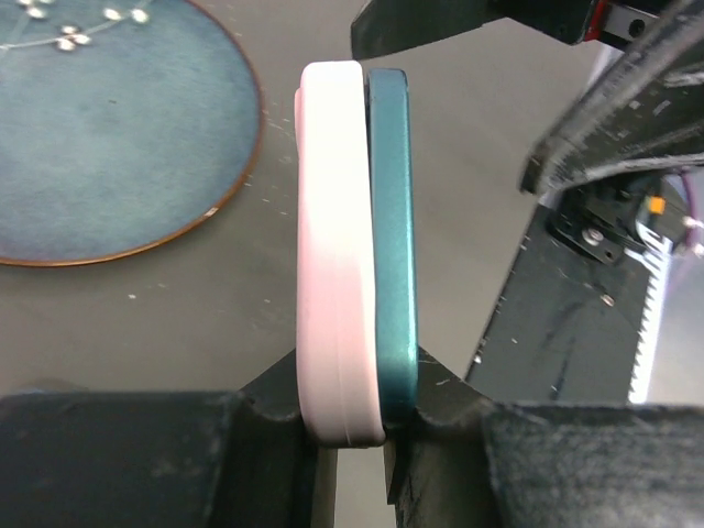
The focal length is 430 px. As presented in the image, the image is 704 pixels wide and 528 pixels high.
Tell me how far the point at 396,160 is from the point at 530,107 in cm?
38.3

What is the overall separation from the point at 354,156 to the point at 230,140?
21.5cm

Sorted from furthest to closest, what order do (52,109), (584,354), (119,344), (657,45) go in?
1. (584,354)
2. (52,109)
3. (119,344)
4. (657,45)

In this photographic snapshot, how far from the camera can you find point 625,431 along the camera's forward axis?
0.032 metres

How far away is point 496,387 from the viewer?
27.6cm

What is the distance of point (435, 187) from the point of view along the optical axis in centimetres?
32.6

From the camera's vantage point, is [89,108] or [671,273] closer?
[89,108]

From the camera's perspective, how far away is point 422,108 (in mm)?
354

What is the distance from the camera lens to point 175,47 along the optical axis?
282mm

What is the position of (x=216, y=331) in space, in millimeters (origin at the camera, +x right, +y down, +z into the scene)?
(-79, 37, 239)

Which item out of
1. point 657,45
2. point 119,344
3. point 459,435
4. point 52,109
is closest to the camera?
point 459,435

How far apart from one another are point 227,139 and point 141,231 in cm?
7.9

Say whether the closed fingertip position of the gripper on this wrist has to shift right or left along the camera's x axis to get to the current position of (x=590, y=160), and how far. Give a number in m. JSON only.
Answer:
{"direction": "right", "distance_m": 0.058}

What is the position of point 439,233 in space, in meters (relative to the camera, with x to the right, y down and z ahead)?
(0.059, -0.022, 0.312)

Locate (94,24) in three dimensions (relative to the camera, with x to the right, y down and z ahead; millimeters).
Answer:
(-170, -155, 274)

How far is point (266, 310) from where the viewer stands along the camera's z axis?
25.2 cm

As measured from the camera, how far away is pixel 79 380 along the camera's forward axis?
0.688 feet

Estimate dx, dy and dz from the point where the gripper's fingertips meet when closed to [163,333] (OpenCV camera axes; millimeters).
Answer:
(-105, 18, 80)

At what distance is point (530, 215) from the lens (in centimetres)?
34.6

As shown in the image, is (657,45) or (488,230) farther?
(488,230)

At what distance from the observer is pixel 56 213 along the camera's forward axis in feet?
0.733

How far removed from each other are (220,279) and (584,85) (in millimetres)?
416

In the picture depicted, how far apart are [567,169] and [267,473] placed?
9.7 centimetres

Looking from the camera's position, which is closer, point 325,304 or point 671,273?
point 325,304

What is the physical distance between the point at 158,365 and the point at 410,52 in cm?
32.2

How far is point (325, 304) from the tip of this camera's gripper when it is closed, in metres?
0.089

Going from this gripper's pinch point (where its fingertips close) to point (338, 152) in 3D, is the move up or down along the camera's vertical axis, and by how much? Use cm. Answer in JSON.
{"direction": "up", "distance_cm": 3.8}
